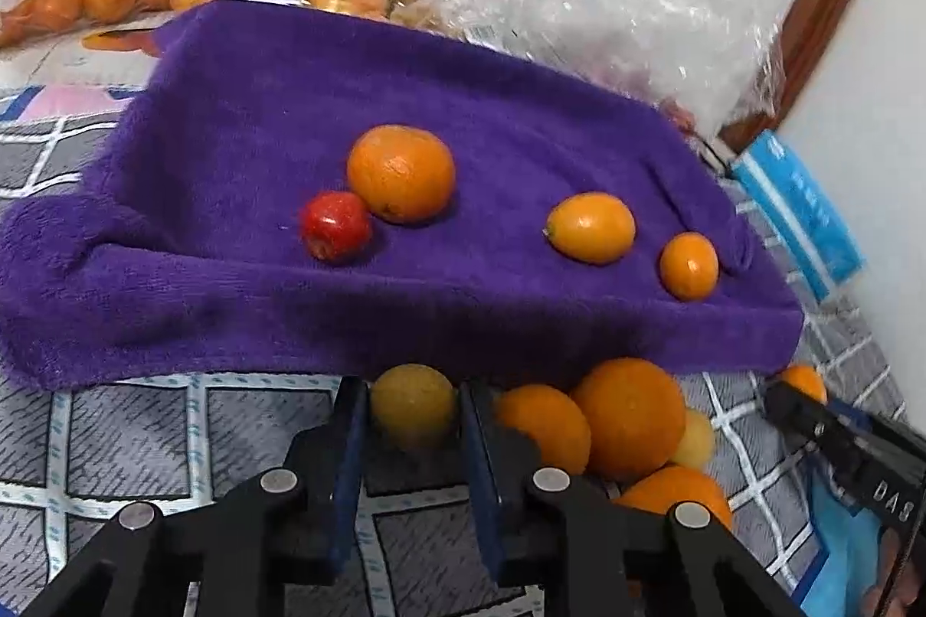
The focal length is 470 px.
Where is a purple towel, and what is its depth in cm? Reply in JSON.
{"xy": [175, 262], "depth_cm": 10.1}
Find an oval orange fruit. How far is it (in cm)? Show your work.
Position in the image: (400, 169)
Opposite edges: (347, 174), (455, 174)
Size in pixels = 455 - 347 = 108 px
True size ≈ 4.1 cm
Distance from the camera = focal length · true size / size in pixels = 470 · 4.1 / 108 = 17.8 cm
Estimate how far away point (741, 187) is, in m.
0.347
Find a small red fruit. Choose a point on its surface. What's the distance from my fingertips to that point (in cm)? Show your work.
Where the fingertips would meet: pixel (411, 394), depth ≈ 13.1 cm
Small red fruit: pixel (336, 225), depth ≈ 14.8 cm
Ahead = object depth - fingertip depth = 14.8 - 13.1 = 1.7 cm
Right of the fingertips ≈ -2.4 cm
Down from the fingertips ≈ -4.9 cm
Distance = √(ahead² + right² + down²) = √(1.7² + (-2.4)² + (-4.9)²) = 5.7 cm
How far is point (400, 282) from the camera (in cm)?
12.2
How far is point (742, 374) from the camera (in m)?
0.196
